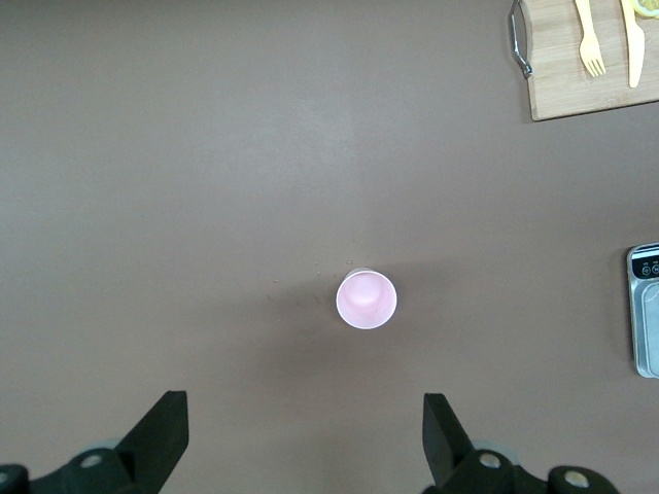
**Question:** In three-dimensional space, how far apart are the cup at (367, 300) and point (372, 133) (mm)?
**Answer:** Roughly 238mm in a straight line.

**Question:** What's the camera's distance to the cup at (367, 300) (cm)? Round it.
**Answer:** Depth: 59cm.

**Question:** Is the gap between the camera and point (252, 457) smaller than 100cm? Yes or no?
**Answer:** Yes

